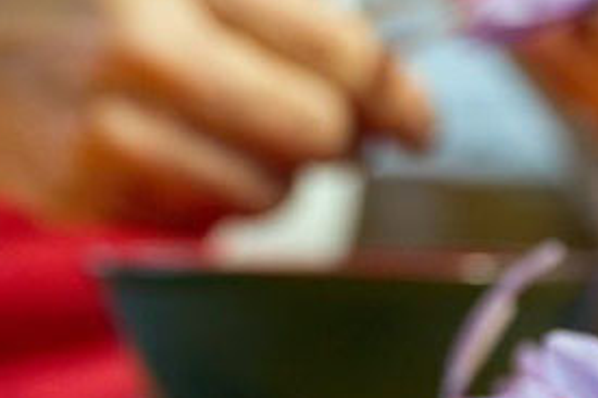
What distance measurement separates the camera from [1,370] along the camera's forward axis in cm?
82

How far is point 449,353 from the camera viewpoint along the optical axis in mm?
452

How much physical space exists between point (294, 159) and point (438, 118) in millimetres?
67

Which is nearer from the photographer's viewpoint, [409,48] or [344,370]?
[344,370]

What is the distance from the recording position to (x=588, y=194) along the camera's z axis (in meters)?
0.94

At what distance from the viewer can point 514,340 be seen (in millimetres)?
470

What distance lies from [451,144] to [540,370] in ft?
4.00

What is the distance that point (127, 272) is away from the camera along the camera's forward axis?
1.60 feet

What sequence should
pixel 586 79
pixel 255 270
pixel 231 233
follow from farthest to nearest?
pixel 231 233, pixel 586 79, pixel 255 270

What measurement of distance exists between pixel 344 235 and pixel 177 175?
19.1 inches

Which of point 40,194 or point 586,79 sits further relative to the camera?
point 586,79

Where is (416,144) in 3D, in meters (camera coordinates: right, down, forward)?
(0.04, -0.02, 0.53)

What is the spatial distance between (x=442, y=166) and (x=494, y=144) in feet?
0.91

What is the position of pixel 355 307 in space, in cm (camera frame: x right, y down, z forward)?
(2, 3, 45)

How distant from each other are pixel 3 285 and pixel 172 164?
36 cm

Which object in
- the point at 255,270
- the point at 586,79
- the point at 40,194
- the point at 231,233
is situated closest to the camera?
the point at 255,270

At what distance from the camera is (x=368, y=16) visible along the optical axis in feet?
1.84

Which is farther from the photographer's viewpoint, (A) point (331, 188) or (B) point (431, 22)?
(A) point (331, 188)

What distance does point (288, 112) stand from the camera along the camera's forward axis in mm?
506

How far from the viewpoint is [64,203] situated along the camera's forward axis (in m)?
0.53

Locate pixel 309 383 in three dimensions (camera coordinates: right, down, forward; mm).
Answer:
(3, 59, 457)

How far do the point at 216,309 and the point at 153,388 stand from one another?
0.10m

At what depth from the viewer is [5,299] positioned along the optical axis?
0.83 meters
